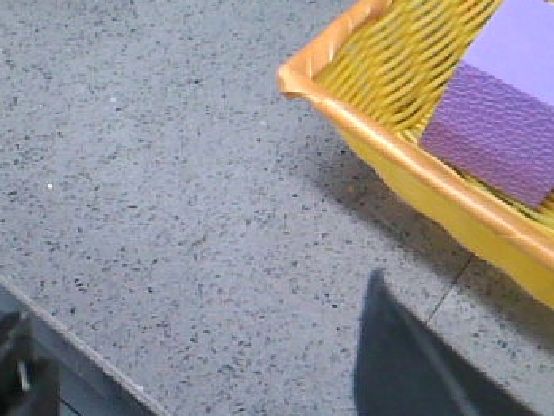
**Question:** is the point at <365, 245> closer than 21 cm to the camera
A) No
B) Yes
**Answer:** A)

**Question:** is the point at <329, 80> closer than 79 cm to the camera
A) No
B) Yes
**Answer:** B)

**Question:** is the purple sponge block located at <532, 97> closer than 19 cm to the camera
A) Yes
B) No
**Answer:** B)

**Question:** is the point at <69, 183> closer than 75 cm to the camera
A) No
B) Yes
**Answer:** B)

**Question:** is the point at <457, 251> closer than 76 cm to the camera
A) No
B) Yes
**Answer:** B)

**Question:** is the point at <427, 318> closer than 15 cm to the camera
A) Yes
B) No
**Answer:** B)

